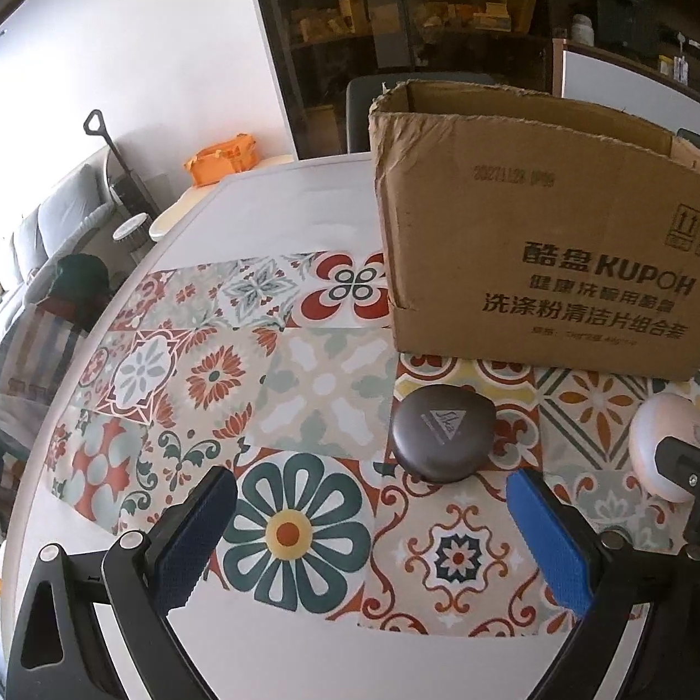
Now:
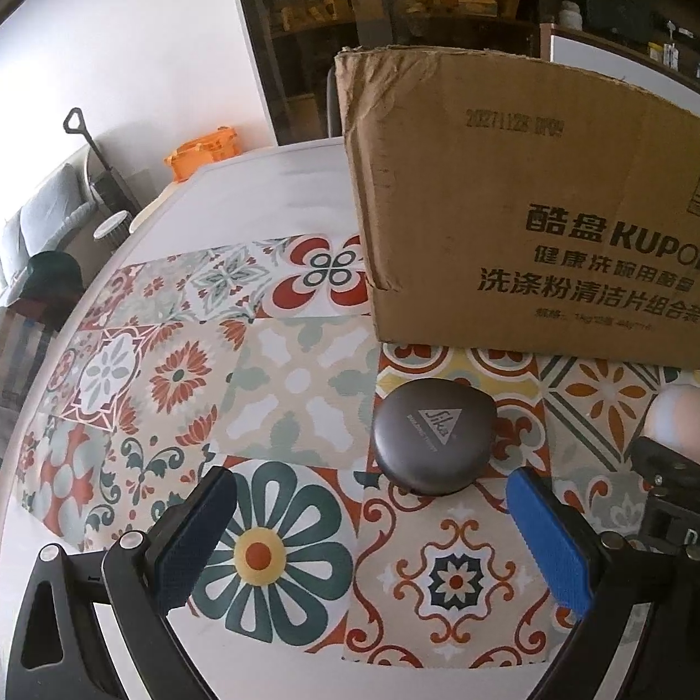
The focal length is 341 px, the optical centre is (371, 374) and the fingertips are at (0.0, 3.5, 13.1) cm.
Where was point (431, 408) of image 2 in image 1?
[440, 409]
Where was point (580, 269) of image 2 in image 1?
[569, 294]
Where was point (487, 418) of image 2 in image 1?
[487, 420]
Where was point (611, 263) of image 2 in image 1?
[597, 289]
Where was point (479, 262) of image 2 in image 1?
[483, 288]
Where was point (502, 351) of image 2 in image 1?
[503, 363]
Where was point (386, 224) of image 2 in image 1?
[407, 256]
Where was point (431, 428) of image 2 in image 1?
[440, 425]
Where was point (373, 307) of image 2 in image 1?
[393, 322]
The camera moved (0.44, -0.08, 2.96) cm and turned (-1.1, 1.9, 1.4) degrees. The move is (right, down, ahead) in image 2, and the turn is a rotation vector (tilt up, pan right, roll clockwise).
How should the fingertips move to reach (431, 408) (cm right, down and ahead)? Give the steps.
In image 1: (440, 409)
Lens distortion: small
With the camera's turn undone = (440, 409) rotated by (1.1, -1.9, -1.4) degrees = (429, 401)
Disparity in y = 401 - 408 = -7 px, too small to triangulate
Depth by eye ≈ 14.3 cm
Right of the camera = (x - centre x) × depth / focal length = (431 - 371) × 14.3 / 341 = 2.5 cm
Down from the camera = (y - centre y) × depth / focal length = (408 - 374) × 14.3 / 341 = 1.4 cm
Offset = (right, down, depth) - fingertips = (2.5, 1.4, 14.3) - (0.0, 3.5, 13.1) = (2.5, -2.1, 1.2) cm
Would the fingertips close on that exact spot? no
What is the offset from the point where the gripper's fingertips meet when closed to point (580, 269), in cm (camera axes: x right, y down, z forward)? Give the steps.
In image 1: (569, 294)
Lens distortion: too large to triangulate
Depth by eye ≈ 12.3 cm
Right of the camera ≈ 9.1 cm
Down from the camera ≈ -4.6 cm
Offset = (right, down, depth) - fingertips = (9.1, -4.6, 12.3) - (0.0, 3.5, 13.1) = (9.1, -8.1, -0.8) cm
Would the fingertips close on that exact spot? no
